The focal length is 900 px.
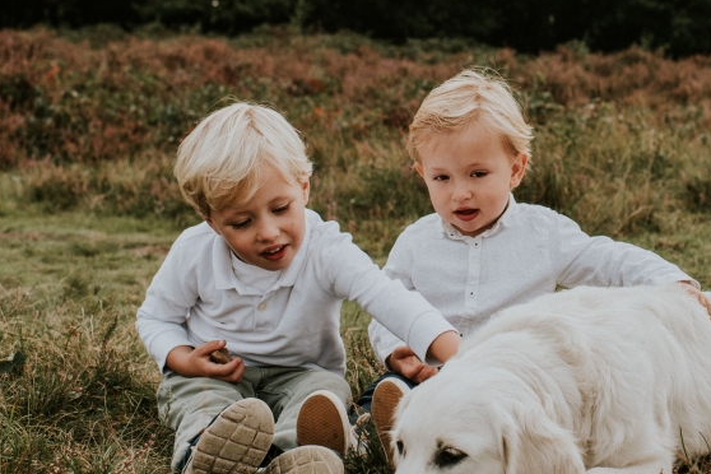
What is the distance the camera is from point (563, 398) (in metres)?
2.41

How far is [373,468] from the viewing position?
269cm

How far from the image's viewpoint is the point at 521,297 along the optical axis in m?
3.33

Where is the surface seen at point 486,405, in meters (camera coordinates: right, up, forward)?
(0.31, -0.41, 2.20)

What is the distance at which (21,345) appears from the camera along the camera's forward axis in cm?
342

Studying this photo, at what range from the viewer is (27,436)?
237 centimetres

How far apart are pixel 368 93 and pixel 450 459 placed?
958 centimetres

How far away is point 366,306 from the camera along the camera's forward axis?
3.04 metres

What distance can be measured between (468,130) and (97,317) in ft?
6.77

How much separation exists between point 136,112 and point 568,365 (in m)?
7.97

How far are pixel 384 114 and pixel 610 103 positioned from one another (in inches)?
94.5

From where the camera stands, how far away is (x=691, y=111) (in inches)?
395

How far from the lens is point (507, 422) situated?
217cm

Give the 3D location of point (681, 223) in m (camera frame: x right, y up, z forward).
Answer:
(2.29, 0.10, 6.36)

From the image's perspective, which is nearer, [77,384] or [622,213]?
[77,384]

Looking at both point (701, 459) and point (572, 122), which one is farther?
point (572, 122)

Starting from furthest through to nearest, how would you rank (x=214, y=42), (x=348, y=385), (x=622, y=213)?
(x=214, y=42) → (x=622, y=213) → (x=348, y=385)

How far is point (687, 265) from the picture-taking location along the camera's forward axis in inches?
220

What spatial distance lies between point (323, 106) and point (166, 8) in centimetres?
1795

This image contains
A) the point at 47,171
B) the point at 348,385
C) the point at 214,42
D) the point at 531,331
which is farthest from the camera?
the point at 214,42

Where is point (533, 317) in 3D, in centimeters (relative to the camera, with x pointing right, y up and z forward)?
(51, -23, 260)

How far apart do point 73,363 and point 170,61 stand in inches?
432

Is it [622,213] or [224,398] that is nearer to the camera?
[224,398]
